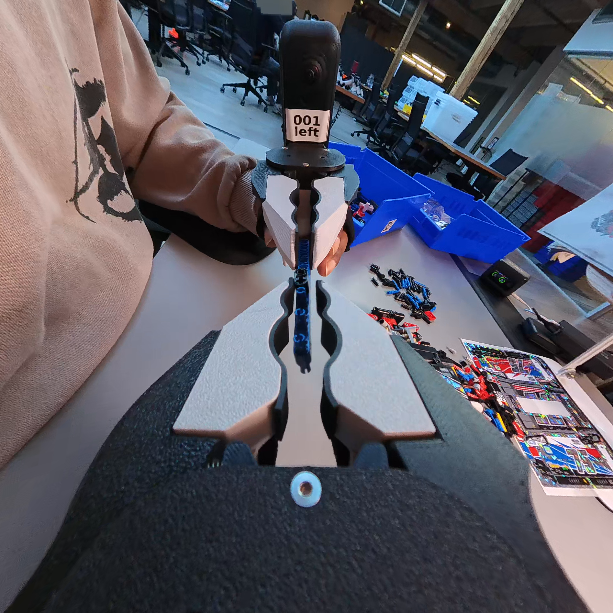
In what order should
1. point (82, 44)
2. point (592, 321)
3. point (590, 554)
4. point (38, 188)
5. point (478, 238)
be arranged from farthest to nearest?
point (592, 321), point (478, 238), point (590, 554), point (82, 44), point (38, 188)

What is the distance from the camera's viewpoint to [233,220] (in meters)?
0.33

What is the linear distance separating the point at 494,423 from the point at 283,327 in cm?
33.5

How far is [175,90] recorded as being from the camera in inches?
115.11

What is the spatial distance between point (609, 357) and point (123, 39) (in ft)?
2.77

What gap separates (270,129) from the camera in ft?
10.83

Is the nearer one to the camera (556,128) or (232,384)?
(232,384)

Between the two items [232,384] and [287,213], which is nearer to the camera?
[232,384]

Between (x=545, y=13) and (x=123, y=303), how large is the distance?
7.93 meters

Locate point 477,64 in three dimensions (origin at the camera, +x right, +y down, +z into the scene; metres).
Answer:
(2.708, -3.838, 4.125)

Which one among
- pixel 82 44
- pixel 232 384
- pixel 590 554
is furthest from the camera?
pixel 590 554

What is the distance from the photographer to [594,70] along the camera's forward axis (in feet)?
12.88

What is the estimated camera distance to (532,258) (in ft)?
13.89

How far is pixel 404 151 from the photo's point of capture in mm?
3144

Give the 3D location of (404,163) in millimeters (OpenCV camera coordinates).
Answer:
(1251, -1822, 3324)

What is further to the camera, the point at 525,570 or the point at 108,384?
the point at 108,384

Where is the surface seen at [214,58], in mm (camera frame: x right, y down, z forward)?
(-1673, -4492, 4734)

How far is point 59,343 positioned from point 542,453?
487 millimetres

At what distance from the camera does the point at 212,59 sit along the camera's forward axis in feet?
15.22

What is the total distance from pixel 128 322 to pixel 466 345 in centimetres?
44.5

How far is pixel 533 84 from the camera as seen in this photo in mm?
4735

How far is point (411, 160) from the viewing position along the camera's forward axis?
323.2 cm

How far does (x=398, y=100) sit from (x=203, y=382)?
5.73 meters
